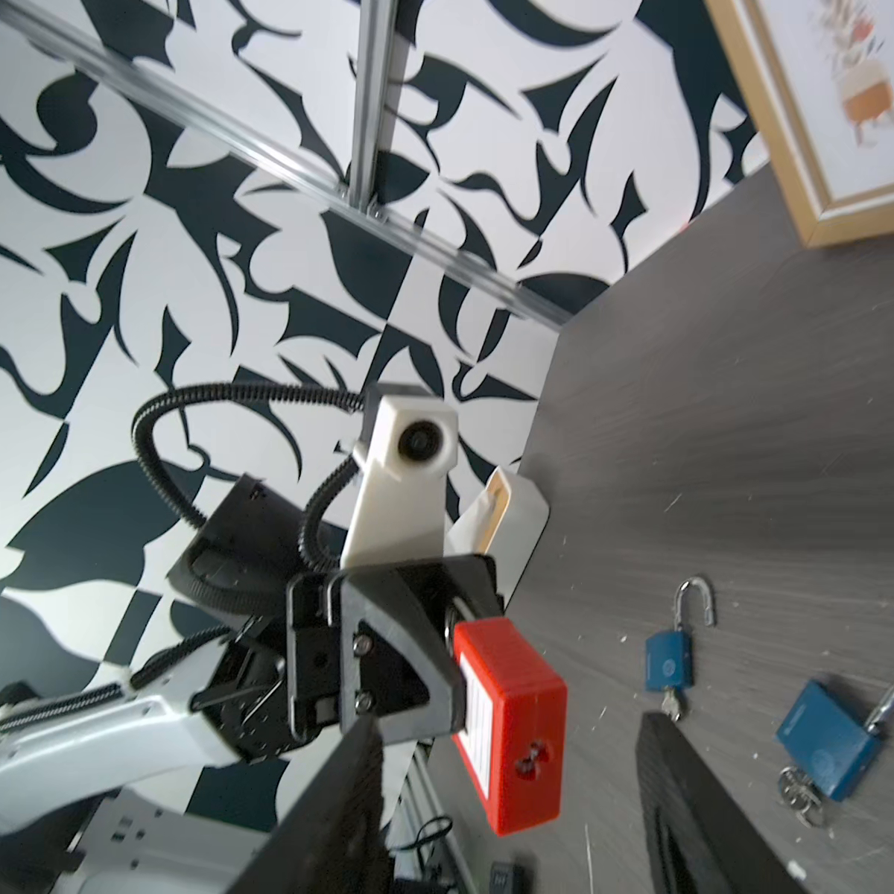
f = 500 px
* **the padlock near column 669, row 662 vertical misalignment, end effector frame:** 0.19 m down
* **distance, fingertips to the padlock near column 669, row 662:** 0.29 m
